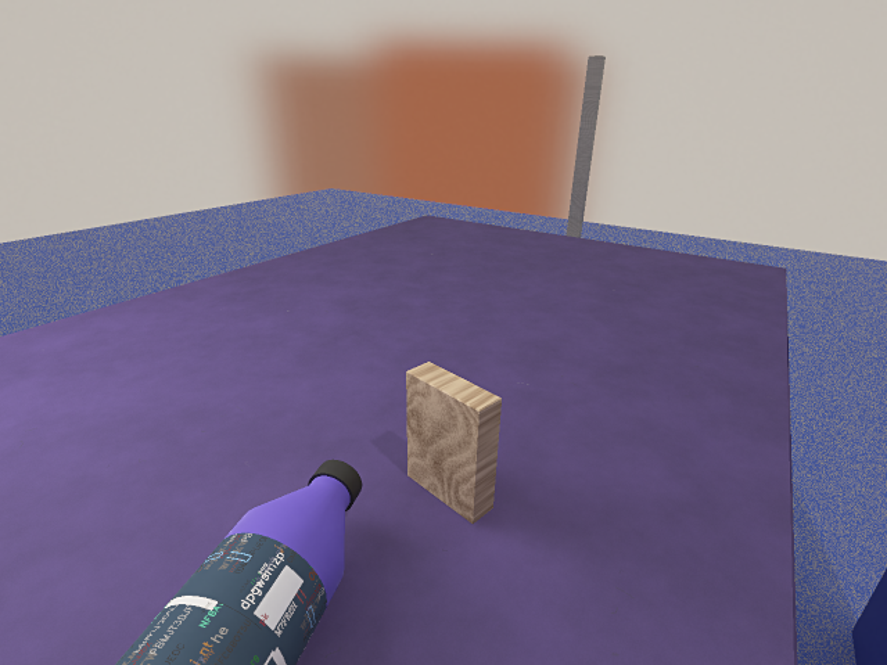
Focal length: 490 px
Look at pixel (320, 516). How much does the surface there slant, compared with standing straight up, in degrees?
48 deg
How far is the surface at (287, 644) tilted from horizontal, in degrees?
75 deg
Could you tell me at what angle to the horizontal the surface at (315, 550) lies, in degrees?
49 deg
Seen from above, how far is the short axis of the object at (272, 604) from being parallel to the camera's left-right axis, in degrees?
15 deg
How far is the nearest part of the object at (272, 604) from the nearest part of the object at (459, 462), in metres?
0.048 m
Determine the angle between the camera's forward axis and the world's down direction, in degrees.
65 deg
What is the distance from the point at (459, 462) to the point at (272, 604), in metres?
0.134 m
